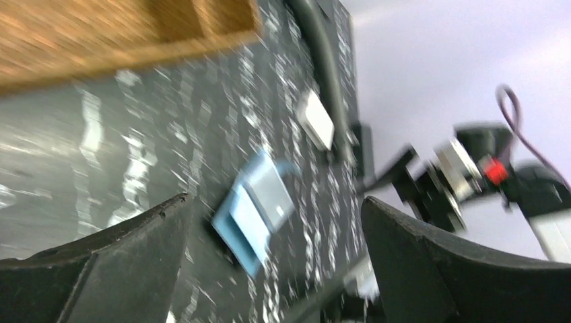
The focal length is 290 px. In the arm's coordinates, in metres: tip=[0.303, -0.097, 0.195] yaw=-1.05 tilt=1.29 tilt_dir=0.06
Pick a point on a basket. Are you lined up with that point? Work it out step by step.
Basket: at (70, 38)
Where the gripper would land if lowered vertically: (94, 202)
Error right in the picture ~ -0.034 m
Error up in the picture ~ 0.135 m
Picture right, in the arm's axes = (cos(yaw), sin(yaw)) = (cos(-1.05), sin(-1.05)) = (0.498, -0.867)
Picture up, in the arm's axes = (-sin(yaw), cos(yaw)) = (0.867, 0.498)
Move = error right * picture right + error up * picture up = -0.034 * (0.498, -0.867) + 0.135 * (0.867, 0.498) = (0.100, 0.097) m
Goal = tip + move = (0.303, -0.097) + (0.100, 0.097) = (0.403, 0.000) m
Length of the move = sqrt(0.100**2 + 0.097**2) = 0.139 m
Lined up (within 0.02 m)? 0.139 >= 0.02, so no
